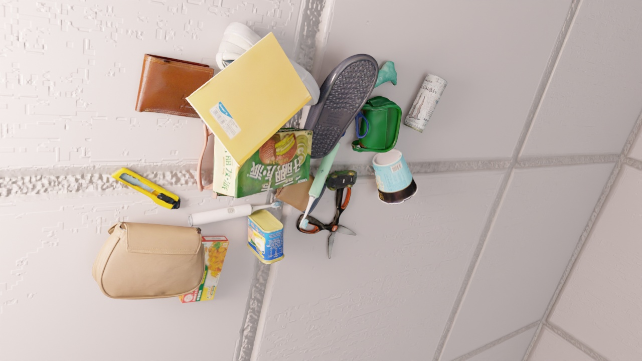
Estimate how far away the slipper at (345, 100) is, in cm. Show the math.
Edge pixels: (375, 59), (310, 156)
True size parallel to the image plane ≈ 25.6 cm
Size in the image = √((375 - 310)² + (156 - 59)²) = 117 px
Focal length ≈ 460 px
Depth = focal length × true size / size in the image = 460 × 25.6 / 117 = 100.6 cm
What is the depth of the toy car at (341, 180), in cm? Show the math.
Edge pixels: (325, 181), (356, 179)
True size parallel to the image plane ≈ 7.7 cm
Size in the image = √((356 - 325)² + (181 - 179)²) = 31 px
Depth = focal length × true size / size in the image = 460 × 7.7 / 31 = 114.3 cm
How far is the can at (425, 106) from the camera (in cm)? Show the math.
Edge pixels: (438, 76), (412, 129)
True size parallel to the image plane ≈ 15.3 cm
Size in the image = √((438 - 412)² + (129 - 76)²) = 59 px
Depth = focal length × true size / size in the image = 460 × 15.3 / 59 = 119.3 cm
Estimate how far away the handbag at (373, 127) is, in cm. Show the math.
Edge pixels: (376, 96), (376, 152)
True size parallel to the image plane ≈ 13.9 cm
Size in the image = 152 - 96 = 56 px
Depth = focal length × true size / size in the image = 460 × 13.9 / 56 = 114.2 cm
